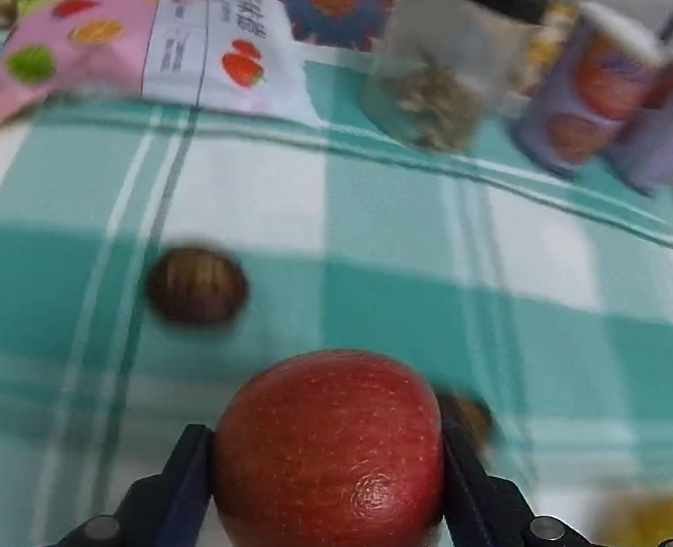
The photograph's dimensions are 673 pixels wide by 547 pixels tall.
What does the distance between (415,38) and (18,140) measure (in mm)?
237

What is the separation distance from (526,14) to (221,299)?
0.216 metres

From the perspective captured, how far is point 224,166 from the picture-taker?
243 millimetres

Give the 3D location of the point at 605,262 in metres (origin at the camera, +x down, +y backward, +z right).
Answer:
(-0.010, -0.273, 0.175)

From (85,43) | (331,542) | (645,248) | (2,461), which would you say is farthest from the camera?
(645,248)

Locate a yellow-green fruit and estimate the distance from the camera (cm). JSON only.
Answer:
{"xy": [665, 532], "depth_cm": 13.6}

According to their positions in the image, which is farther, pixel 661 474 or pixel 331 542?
pixel 661 474

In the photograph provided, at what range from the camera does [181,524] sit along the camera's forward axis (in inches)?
2.96

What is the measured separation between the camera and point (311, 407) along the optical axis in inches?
3.66

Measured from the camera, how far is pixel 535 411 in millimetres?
200

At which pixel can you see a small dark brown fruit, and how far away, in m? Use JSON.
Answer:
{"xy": [196, 284], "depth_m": 0.177}

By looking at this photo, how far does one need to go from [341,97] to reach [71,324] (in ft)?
0.706

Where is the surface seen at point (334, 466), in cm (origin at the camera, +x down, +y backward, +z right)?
(3.7, -8.6, 0.0)

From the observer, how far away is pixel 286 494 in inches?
3.33

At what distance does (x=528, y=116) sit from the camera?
1.000ft

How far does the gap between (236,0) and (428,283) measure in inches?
9.70

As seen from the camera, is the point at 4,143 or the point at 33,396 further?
the point at 4,143

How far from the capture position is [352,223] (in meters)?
0.238

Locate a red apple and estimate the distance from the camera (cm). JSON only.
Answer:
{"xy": [328, 474], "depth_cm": 8.5}

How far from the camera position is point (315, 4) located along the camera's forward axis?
1.798 ft
